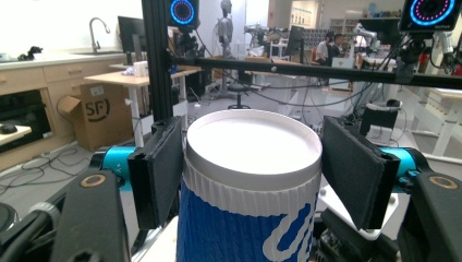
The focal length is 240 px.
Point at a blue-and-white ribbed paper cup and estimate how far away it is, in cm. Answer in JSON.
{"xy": [251, 182], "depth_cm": 7.9}
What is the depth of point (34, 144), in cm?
215.7
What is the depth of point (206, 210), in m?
0.086
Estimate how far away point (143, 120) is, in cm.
208.5
